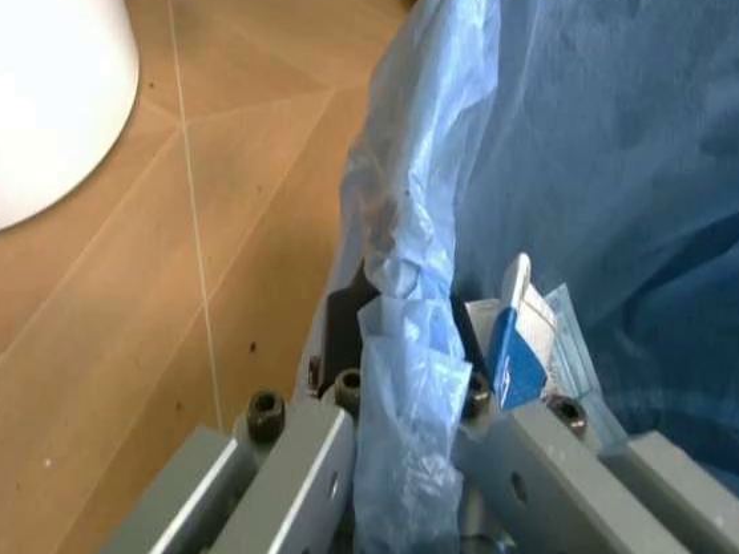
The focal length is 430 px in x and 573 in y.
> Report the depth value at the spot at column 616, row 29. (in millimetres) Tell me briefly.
Roughly 165 mm from the viewpoint.
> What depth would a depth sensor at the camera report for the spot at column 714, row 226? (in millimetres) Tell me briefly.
Approximately 191 mm.
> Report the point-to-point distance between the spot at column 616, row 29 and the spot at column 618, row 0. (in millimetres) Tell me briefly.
Estimated: 9 mm.
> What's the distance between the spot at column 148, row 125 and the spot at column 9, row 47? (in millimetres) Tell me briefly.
Close to 176 mm.
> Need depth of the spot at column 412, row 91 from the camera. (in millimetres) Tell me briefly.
85 mm from the camera.
